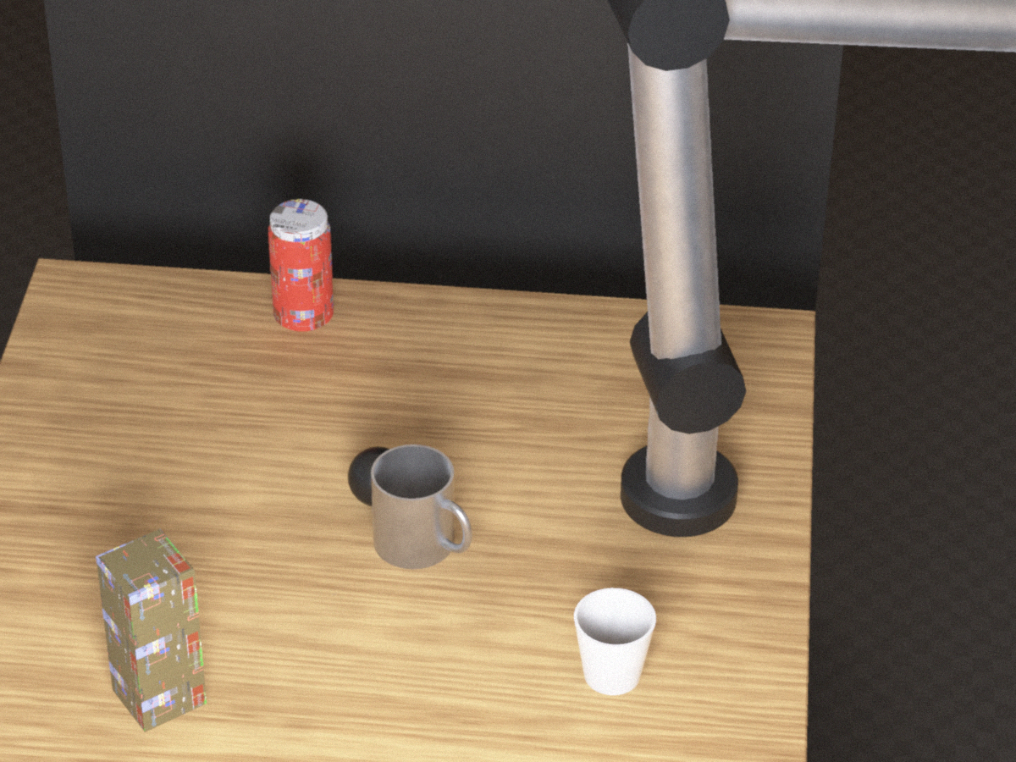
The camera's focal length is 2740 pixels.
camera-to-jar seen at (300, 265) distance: 3.2 m
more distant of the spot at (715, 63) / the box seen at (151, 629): the spot at (715, 63)
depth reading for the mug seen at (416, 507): 2.9 m
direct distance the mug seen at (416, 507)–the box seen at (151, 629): 0.3 m
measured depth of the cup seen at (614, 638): 2.8 m
